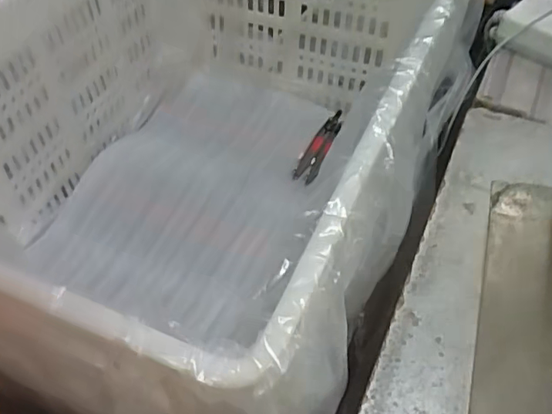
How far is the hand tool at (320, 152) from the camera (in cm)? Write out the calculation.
Edge pixels: (341, 110), (304, 184)
Real size parallel to the image plane ≈ 9.6 cm
Size in the image = √((341 − 304)² + (184 − 110)²) = 83 px
Focal length ≈ 530 px
Distance = focal length × real size / size in the image = 530 × 9.6 / 83 = 61.3 cm
